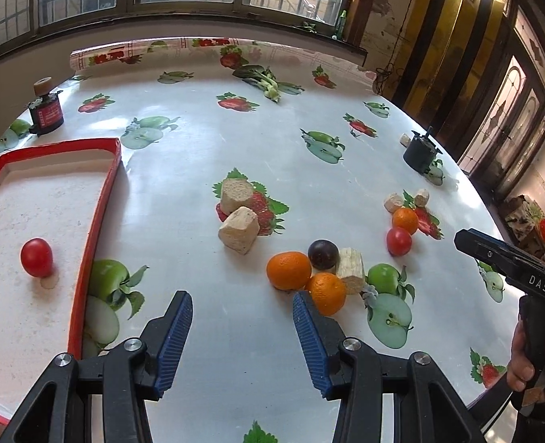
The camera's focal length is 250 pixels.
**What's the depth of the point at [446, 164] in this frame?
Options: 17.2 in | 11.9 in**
17.2 in

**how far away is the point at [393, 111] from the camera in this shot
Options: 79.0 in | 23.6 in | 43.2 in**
23.6 in

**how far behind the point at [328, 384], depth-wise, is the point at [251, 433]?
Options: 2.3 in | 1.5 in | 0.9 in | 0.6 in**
2.3 in

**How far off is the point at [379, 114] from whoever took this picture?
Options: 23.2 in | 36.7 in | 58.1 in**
23.2 in

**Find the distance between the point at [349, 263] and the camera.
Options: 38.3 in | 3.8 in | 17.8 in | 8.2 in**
8.2 in

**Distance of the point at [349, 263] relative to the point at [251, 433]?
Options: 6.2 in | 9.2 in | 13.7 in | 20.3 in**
6.2 in

